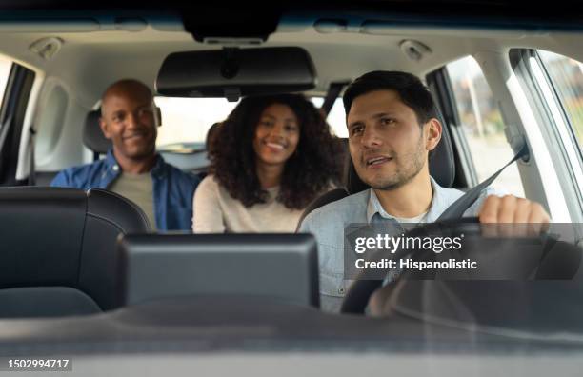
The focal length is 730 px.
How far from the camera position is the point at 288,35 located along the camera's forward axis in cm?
125

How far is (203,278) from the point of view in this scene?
100 cm

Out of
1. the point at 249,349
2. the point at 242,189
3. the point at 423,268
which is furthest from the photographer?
the point at 242,189

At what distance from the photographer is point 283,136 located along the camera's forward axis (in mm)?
2174

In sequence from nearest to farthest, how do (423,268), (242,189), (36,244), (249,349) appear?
(249,349) < (423,268) < (36,244) < (242,189)

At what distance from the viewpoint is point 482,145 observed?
1352 mm

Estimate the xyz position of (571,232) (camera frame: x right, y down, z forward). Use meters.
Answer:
(0.44, 0.07, 1.16)

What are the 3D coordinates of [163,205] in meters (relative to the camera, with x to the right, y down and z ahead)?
(-0.36, 0.05, 2.07)

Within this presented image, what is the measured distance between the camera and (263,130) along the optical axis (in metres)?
2.13

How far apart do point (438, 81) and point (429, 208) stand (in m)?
0.33

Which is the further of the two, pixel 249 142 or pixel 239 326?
pixel 249 142

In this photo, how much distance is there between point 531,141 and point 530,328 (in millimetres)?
465

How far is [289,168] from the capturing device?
2.15 metres

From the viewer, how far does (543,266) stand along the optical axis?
111cm

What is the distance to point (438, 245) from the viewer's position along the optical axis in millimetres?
1123

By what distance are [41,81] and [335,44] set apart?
64.2 inches

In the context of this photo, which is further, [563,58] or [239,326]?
[563,58]

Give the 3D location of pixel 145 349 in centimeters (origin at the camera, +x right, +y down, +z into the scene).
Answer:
(-17, 19, 86)

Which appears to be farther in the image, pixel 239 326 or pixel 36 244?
pixel 36 244

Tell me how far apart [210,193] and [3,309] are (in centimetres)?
78

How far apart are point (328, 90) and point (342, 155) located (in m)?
0.43

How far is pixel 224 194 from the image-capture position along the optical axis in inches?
85.7

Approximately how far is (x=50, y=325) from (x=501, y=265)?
64 centimetres
